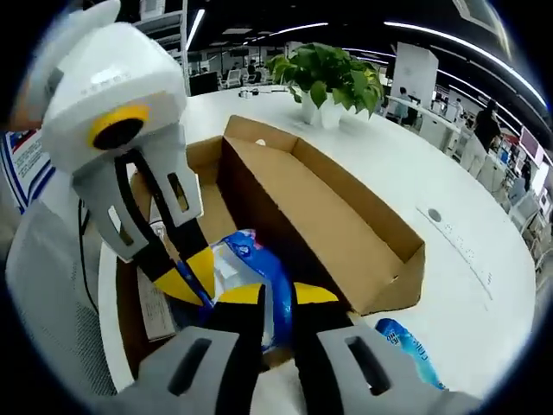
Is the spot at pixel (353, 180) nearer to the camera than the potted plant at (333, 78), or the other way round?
the spot at pixel (353, 180)
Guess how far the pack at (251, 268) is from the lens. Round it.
15 cm
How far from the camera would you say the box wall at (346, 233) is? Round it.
17 cm
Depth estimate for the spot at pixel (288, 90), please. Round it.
116 cm
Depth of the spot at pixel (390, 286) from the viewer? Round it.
12 cm
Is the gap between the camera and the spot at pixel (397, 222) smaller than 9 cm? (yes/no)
no
